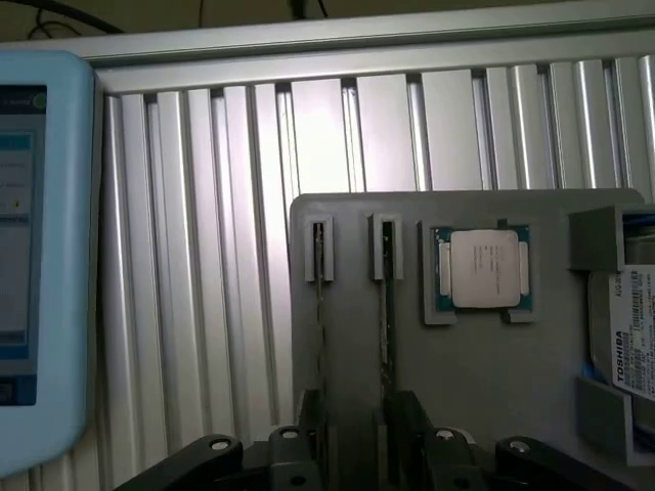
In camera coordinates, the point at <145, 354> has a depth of 0.237 metres.
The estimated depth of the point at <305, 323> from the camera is 0.230 metres.
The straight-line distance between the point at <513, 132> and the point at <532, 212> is 0.051 metres.
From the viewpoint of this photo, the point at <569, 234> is 0.231 metres away.
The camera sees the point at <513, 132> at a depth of 0.243 metres.
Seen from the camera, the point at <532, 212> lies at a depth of 0.233 metres.
